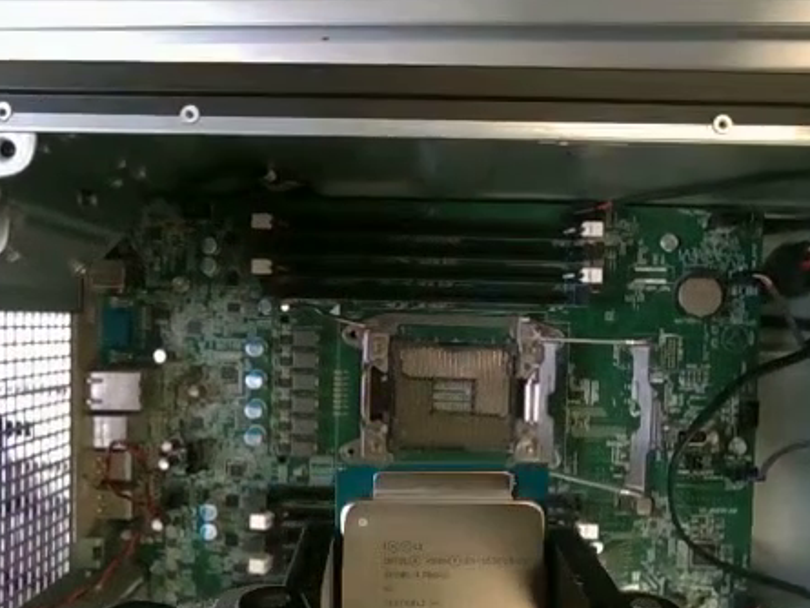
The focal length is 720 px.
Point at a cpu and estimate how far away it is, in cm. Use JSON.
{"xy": [445, 588], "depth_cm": 13.0}
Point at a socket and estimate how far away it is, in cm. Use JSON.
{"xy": [455, 397], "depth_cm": 33.3}
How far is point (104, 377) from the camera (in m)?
0.312
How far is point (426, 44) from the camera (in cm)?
35.6
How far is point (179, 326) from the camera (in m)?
0.343
